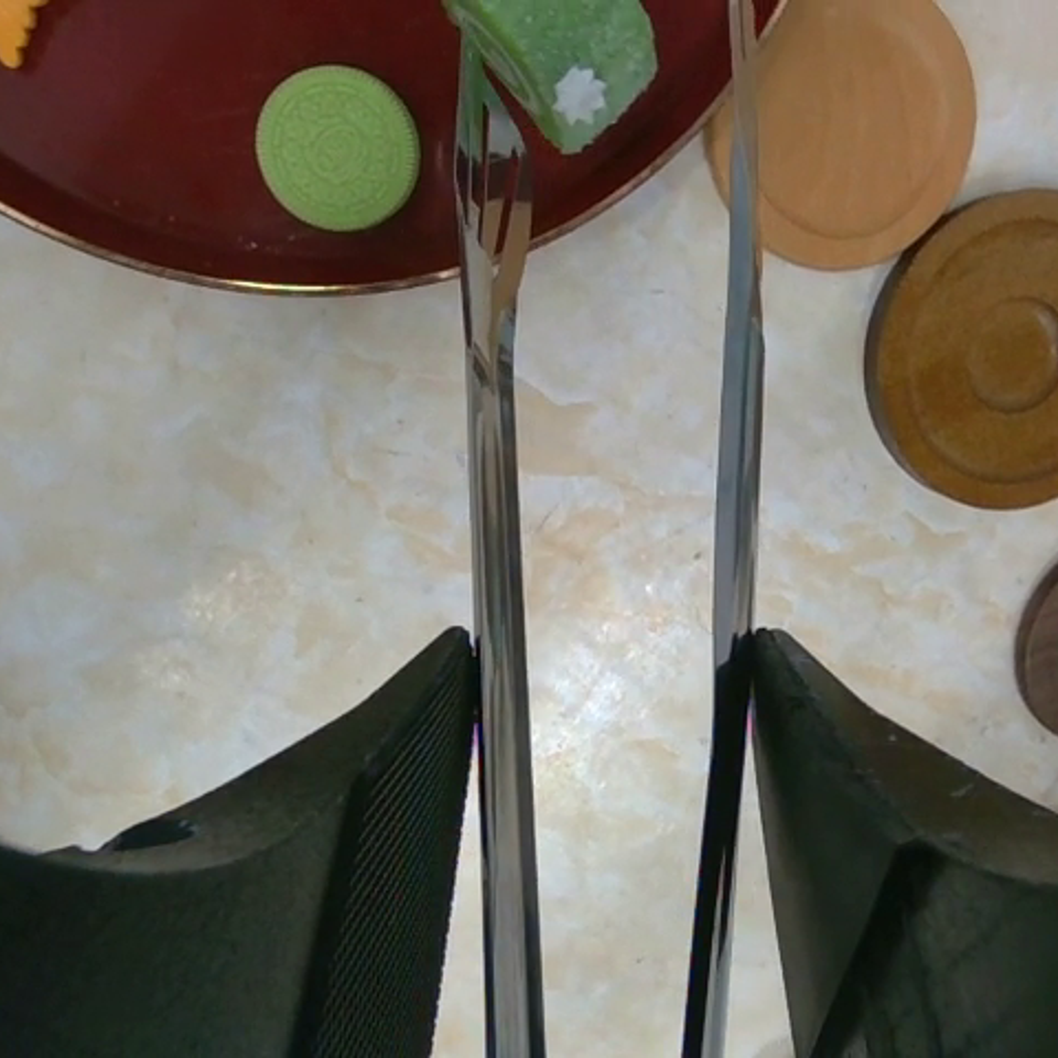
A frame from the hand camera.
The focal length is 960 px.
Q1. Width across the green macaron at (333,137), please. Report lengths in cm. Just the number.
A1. 4.4

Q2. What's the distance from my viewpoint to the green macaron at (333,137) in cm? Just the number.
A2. 26.7

